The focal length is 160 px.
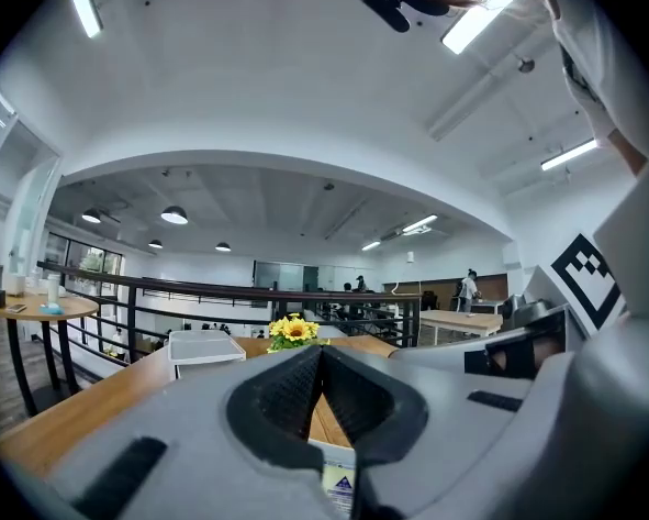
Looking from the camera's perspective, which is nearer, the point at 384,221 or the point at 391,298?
the point at 391,298

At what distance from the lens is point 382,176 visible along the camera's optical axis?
1.571 m

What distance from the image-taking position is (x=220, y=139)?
1175 mm

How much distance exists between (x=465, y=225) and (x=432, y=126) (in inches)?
144.86

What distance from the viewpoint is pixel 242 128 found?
1.261 meters

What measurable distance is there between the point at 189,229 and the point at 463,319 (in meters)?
8.022

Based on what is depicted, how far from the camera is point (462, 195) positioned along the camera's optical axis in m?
2.047

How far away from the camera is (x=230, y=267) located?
614.4 centimetres

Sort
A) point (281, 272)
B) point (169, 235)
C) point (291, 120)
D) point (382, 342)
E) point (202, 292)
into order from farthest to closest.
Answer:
1. point (281, 272)
2. point (169, 235)
3. point (291, 120)
4. point (202, 292)
5. point (382, 342)

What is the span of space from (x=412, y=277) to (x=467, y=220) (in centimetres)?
394.3

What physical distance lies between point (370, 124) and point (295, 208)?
3672 mm

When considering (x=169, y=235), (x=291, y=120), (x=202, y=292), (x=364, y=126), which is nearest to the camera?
(x=202, y=292)

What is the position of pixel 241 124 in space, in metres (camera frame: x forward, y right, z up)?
(1.267, -0.804, 1.338)

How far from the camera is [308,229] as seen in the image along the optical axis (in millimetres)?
6485

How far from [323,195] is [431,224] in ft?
10.711

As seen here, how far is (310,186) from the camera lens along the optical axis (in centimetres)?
403.2

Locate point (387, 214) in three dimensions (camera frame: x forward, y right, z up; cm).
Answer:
(498.5, 196.9, 142.5)

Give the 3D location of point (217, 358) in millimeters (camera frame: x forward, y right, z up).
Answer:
(342, -274, -255)

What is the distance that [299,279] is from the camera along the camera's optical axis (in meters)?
7.785

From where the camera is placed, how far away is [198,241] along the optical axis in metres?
5.529

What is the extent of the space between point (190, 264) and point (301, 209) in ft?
16.428

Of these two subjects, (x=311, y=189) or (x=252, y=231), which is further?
(x=252, y=231)

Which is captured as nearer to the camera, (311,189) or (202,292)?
(202,292)
